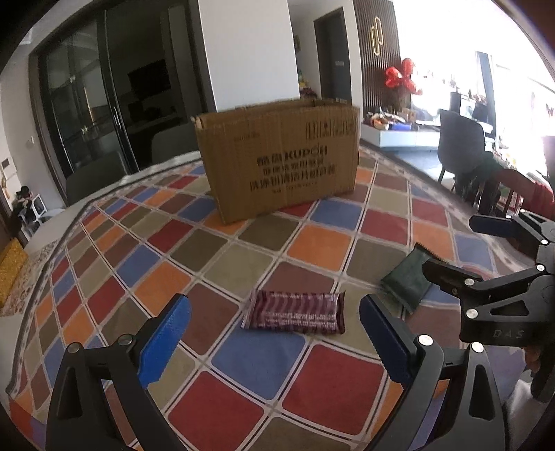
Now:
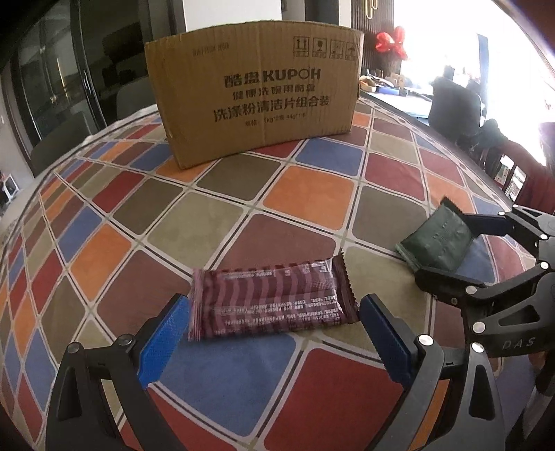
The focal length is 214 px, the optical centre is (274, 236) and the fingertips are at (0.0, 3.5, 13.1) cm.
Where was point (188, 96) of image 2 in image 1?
[230, 172]
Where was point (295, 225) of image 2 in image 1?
[307, 270]
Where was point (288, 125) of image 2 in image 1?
[304, 190]
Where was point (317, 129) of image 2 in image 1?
[327, 191]
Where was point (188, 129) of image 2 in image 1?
[231, 196]
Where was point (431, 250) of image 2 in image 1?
[403, 282]
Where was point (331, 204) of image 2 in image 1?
[333, 253]
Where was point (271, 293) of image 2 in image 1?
[296, 307]
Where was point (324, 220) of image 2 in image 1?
[327, 265]
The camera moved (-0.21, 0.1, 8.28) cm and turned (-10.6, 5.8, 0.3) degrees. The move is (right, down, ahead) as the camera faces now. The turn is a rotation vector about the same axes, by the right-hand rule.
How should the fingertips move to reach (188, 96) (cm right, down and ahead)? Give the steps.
Match in image 1: (230, 172)
Lens distortion: too large to triangulate
Estimated depth ≈ 15.6 cm
Right of the camera ≈ -8.1 cm
Down from the camera ≈ -13.1 cm
Offset = (right, down, depth) - fingertips = (-8.1, -13.1, 15.6) - (0.0, 3.5, 13.1) = (-8.1, -16.6, 2.5) cm
Between the fingers? no
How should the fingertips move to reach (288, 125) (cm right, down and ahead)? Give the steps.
Match in image 1: (304, 190)
Lens distortion: too large to triangulate
Estimated depth ≈ 22.3 cm
Right of the camera ≈ 1.6 cm
Down from the camera ≈ -12.7 cm
Offset = (right, down, depth) - fingertips = (1.6, -12.7, 22.3) - (0.0, 3.5, 13.1) = (1.6, -16.2, 9.2) cm
Between the fingers? no
